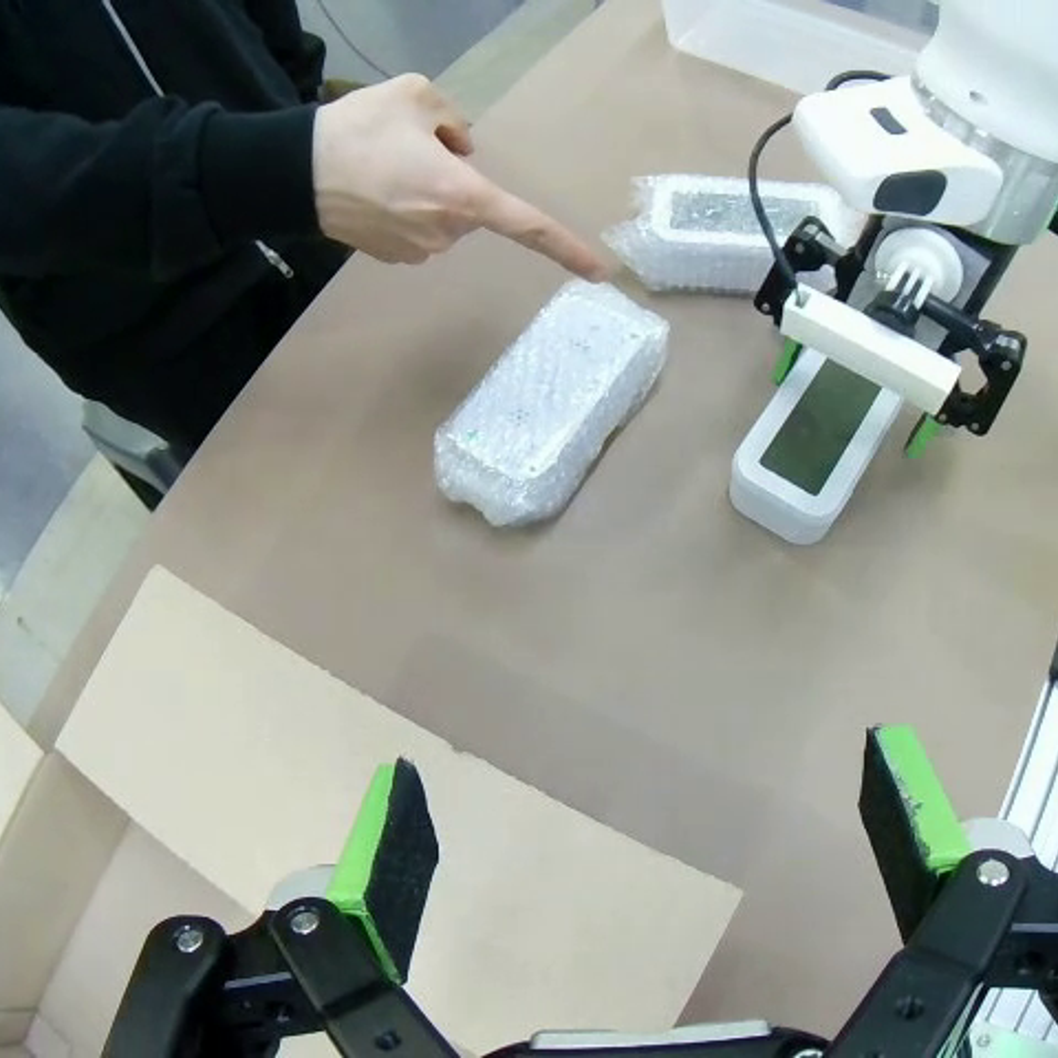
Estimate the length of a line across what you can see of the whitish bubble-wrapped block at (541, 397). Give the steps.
Real size ≈ 8.5 cm
Endpoints: (496, 363), (603, 444)
Size in pixels = √((603 − 496)² + (444 − 363)²) = 134 px
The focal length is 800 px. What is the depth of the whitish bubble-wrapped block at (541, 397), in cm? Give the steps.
Distance = focal length × real size ÷ size in pixels = 800 × 8.5 ÷ 134 = 50.7 cm
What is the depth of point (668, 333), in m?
0.56
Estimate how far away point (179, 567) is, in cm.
50.4
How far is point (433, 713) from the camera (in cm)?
46.0
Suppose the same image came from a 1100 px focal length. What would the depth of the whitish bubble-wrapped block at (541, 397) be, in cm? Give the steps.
Distance = focal length × real size ÷ size in pixels = 1100 × 8.5 ÷ 134 = 69.8 cm
